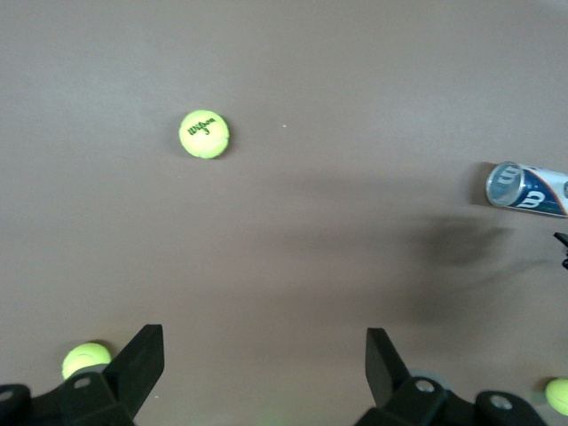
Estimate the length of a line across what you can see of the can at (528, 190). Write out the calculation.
Actual span ≈ 7.0 cm
Edges: (525, 209), (532, 167)
Apparent span = √((532 - 525)² + (209 - 167)²) = 43 px
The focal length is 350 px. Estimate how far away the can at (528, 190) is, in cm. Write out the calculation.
Depth = focal length · actual span / apparent span = 350 · 7.0 / 43 = 57.0 cm
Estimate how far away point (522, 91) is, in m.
0.58
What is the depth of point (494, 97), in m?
0.58
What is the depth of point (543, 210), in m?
0.57
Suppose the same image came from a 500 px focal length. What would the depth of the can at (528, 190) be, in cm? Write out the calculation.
Depth = focal length · actual span / apparent span = 500 · 7.0 / 43 = 81.4 cm
